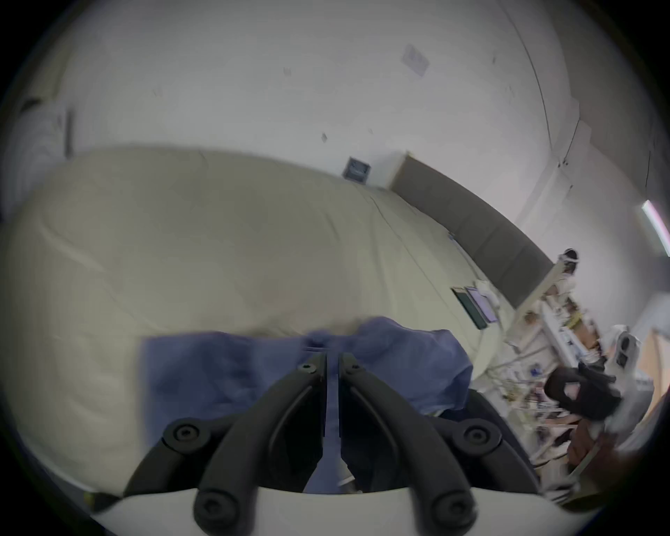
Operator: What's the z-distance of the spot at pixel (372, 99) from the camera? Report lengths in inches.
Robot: 36.3 inches
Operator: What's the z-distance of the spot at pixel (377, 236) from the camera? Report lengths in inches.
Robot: 25.9 inches
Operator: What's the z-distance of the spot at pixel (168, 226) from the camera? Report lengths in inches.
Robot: 11.7 inches
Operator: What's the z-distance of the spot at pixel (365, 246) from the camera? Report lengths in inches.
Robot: 22.1 inches
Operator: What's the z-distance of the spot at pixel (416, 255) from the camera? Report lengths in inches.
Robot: 26.4 inches
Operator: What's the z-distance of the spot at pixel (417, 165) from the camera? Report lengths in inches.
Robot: 43.3 inches
